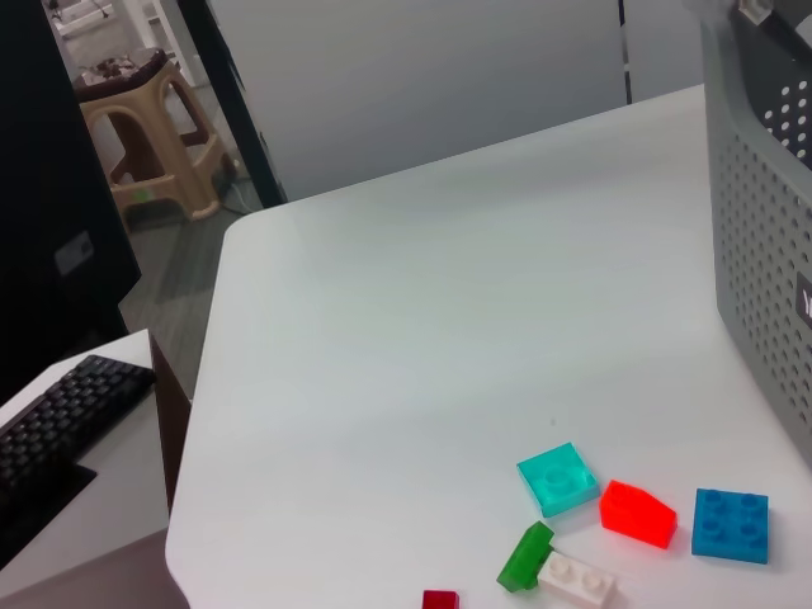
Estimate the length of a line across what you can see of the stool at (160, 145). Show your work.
Physical size ≈ 43.5 cm
Edges: (132, 74), (188, 217)
Size in the image = sqrt((188 - 132)^2 + (217 - 74)^2) = 154 px
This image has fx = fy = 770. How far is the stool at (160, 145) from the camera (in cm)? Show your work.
Depth = focal length * physical size / size in the image = 770 * 43.5 / 154 = 217.5 cm
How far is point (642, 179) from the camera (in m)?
0.613
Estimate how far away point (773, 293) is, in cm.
34.7
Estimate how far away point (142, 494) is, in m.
0.772
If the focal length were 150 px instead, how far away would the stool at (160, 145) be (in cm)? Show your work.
Depth = focal length * physical size / size in the image = 150 * 43.5 / 154 = 42.4 cm
